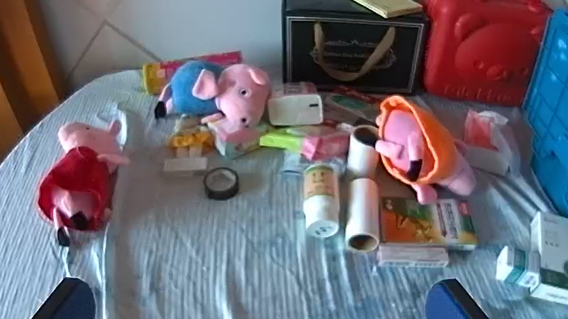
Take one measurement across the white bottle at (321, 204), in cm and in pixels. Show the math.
Real size: about 11.2 cm
Opposite edges: (320, 163), (323, 238)
Apparent size = sqrt((323 - 320)^2 + (238 - 163)^2) = 75 px
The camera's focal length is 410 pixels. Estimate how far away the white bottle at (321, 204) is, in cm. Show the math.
Depth = focal length * real size / apparent size = 410 * 11.2 / 75 = 61.2 cm
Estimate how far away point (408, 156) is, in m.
0.53
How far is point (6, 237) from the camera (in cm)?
58.3
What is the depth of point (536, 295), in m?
0.47
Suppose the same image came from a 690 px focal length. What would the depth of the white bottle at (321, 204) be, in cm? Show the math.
Depth = focal length * real size / apparent size = 690 * 11.2 / 75 = 103.0 cm
